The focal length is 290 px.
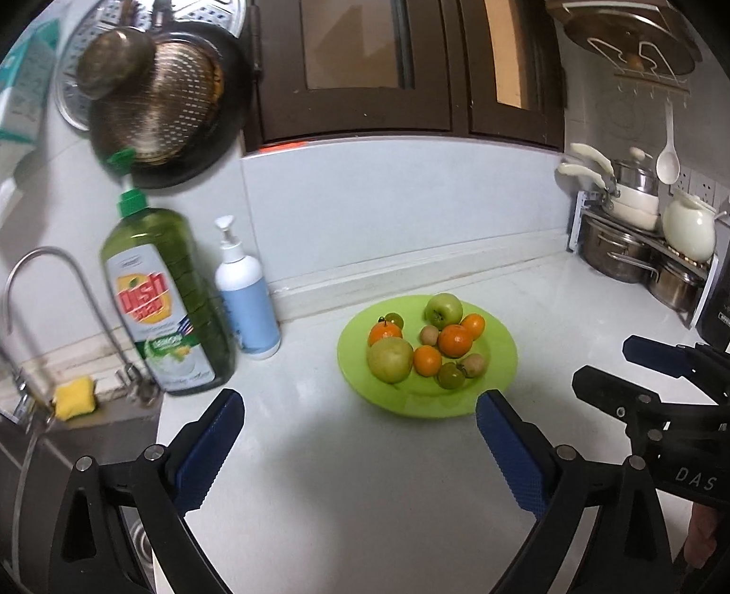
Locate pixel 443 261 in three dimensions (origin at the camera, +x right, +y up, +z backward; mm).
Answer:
(139, 63, -499)

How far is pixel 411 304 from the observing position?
16.73 inches

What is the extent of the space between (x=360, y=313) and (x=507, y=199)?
1.230 ft

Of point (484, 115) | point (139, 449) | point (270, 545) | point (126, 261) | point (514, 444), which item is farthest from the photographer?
point (484, 115)

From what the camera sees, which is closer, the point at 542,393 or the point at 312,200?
the point at 542,393

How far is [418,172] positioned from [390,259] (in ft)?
0.489

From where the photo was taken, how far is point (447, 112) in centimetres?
44.8

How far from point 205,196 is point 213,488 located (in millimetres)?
341

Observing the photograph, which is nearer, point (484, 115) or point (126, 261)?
point (126, 261)

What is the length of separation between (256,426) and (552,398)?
33.4 cm

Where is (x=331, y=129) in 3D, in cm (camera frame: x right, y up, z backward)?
(-5.2, 26.5, -40.4)

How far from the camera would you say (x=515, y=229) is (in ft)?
1.800

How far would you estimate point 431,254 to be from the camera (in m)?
0.496

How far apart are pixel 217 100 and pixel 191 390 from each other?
1.137 feet

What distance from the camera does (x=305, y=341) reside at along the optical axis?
15.56 inches

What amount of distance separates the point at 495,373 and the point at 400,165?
0.317m

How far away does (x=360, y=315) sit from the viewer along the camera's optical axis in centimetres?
40.3

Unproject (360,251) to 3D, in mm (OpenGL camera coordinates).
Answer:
(-7, 70, -450)

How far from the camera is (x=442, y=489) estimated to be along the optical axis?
20.5cm

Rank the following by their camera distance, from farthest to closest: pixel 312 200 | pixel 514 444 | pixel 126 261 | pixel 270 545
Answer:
pixel 312 200
pixel 126 261
pixel 270 545
pixel 514 444

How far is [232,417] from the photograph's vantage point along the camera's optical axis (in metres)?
0.097

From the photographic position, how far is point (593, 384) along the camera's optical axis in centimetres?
10.7

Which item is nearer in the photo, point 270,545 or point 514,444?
point 514,444
